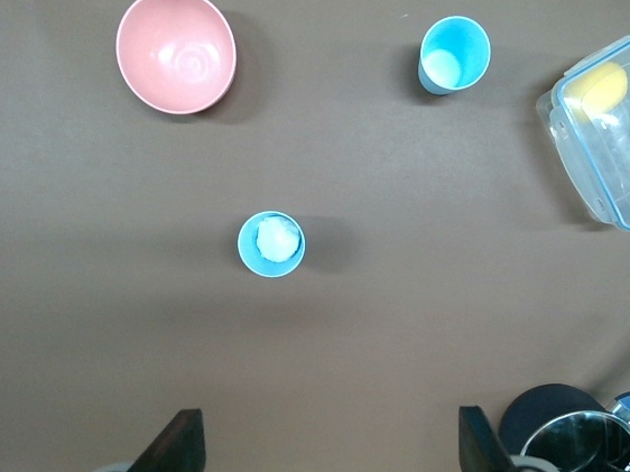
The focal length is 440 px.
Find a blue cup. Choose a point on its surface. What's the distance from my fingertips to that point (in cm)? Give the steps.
Where the fingertips would meet: pixel (332, 413), depth: about 16.4 cm
Blue cup: pixel (454, 59), depth: about 53.8 cm
Forward = object depth - fingertip depth = 53.8 - 16.4 = 37.4 cm
Right of the fingertips: about 12.7 cm
Down from the fingertips: about -30.3 cm
Straight-line distance = sqrt(forward^2 + right^2 + down^2) = sqrt(37.4^2 + 12.7^2 + (-30.3)^2) = 49.8 cm
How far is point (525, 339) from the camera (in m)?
0.607
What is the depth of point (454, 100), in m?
0.553
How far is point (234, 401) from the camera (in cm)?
61.7
